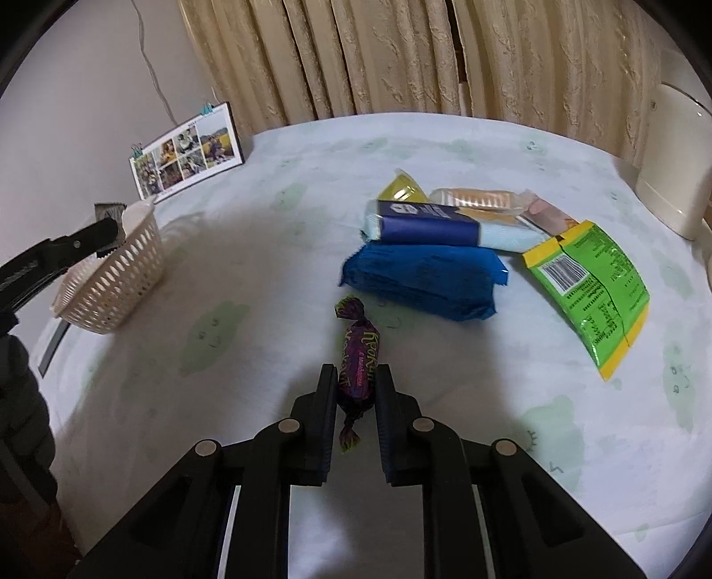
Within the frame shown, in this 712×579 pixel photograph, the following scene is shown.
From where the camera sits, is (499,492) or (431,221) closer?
(499,492)

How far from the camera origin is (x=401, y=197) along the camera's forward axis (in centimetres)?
19.6

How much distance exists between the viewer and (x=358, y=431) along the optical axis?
11.9 centimetres

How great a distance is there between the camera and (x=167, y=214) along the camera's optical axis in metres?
0.390

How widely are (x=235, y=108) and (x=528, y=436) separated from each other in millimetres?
1378

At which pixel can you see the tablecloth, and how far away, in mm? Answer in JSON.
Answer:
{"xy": [267, 276], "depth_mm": 206}

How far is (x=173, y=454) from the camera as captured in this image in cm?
12.2

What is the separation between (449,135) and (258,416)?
1.369ft

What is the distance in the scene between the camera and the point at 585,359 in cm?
10.9

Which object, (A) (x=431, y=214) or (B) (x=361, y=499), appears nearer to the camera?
(B) (x=361, y=499)

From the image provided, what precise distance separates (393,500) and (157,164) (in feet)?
2.254

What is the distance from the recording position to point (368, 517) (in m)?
0.091

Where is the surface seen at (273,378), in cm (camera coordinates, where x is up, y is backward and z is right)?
(-4.3, -14.7, -4.6)

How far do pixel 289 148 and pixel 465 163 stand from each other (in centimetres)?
32.2

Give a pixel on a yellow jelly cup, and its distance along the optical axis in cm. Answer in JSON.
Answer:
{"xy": [401, 189], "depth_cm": 19.7}

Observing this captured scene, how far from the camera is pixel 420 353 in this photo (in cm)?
13.9

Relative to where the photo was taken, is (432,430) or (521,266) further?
(521,266)

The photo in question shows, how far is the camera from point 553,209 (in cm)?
17.9

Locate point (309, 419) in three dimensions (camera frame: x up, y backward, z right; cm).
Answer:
(-3.8, -8.2, -1.4)

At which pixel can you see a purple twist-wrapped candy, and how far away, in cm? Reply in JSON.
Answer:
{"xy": [356, 370], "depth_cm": 11.7}
